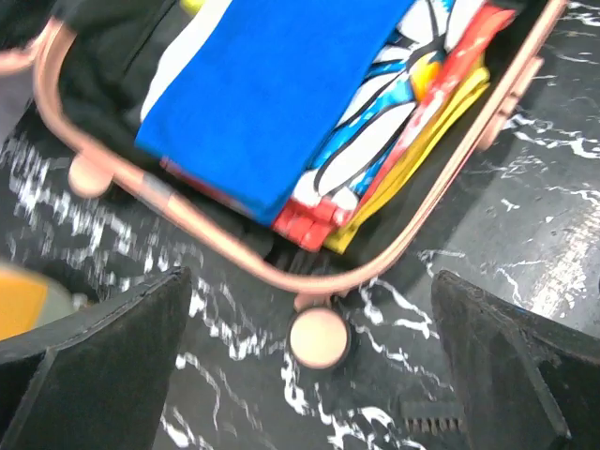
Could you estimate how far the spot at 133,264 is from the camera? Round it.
About 14 inches
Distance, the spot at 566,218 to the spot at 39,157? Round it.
About 19 inches
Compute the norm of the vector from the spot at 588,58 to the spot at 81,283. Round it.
About 20 inches
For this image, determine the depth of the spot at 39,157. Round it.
About 16 inches
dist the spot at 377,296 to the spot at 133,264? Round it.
About 9 inches
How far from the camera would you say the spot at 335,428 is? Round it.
About 12 inches
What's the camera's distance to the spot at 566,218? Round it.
About 13 inches
